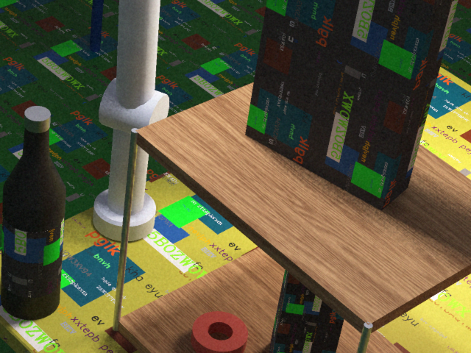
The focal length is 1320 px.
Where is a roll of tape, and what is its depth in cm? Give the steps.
Pixel: (221, 326)
Edges: (192, 332), (247, 332)
Span in the image = 247 - 192 = 55 px
True span ≈ 7.0 cm
Distance from the camera = focal length · true span / span in the image = 1320 · 7.0 / 55 = 168.0 cm
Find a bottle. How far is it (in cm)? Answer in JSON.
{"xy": [32, 226], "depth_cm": 158.3}
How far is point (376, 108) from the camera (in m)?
1.372
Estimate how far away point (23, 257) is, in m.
1.615
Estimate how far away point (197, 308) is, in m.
1.713
